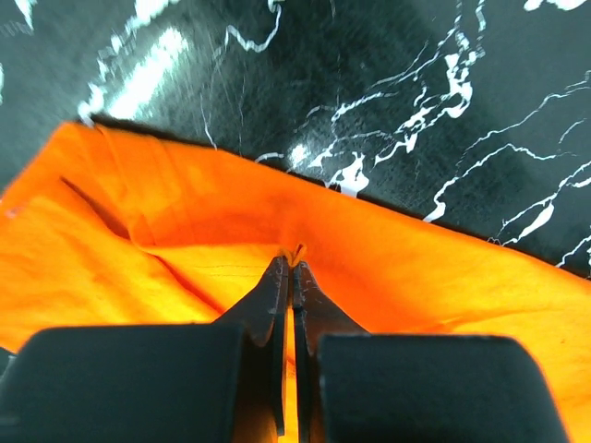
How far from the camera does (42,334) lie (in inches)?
1.36

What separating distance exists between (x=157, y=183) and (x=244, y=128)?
5.0cm

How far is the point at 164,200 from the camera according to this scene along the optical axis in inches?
7.07

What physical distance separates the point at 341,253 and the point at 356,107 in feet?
0.265

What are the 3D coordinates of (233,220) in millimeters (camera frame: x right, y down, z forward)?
(-34, -3, 195)

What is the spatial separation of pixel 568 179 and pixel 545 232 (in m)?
0.035

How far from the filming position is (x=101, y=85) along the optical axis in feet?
0.528

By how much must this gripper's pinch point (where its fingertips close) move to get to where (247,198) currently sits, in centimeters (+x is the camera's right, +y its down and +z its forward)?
(-2.4, -3.3, 4.1)

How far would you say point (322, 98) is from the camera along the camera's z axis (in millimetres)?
176

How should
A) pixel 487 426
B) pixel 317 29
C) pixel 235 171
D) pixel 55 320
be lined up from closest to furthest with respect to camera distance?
pixel 487 426
pixel 317 29
pixel 235 171
pixel 55 320

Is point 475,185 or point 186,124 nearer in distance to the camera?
point 186,124

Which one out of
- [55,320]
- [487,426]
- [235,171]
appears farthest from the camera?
[55,320]

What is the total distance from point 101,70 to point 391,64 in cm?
13.4

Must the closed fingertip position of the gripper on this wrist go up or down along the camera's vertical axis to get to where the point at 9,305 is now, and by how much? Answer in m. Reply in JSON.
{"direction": "down", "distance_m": 0.025}

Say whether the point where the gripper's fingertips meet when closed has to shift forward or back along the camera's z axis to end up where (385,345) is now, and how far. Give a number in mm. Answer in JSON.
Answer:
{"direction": "back", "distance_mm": 111}

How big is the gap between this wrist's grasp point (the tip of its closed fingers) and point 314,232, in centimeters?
5.5

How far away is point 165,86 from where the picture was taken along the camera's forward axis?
0.164 metres

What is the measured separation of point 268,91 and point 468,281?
17.2cm

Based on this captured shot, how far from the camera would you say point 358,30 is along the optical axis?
165 millimetres

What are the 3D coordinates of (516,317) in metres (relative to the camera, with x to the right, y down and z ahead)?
(0.156, 0.065, 0.253)

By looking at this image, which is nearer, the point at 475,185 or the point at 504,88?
the point at 504,88

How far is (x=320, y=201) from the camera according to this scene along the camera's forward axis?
196 millimetres

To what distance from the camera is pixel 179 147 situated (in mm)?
174

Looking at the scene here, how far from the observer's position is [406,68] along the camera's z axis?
17.5 cm

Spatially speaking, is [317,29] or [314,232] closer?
[317,29]

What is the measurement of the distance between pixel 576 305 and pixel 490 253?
91mm

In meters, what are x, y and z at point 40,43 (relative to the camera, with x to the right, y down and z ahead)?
(-0.109, -0.077, 0.151)
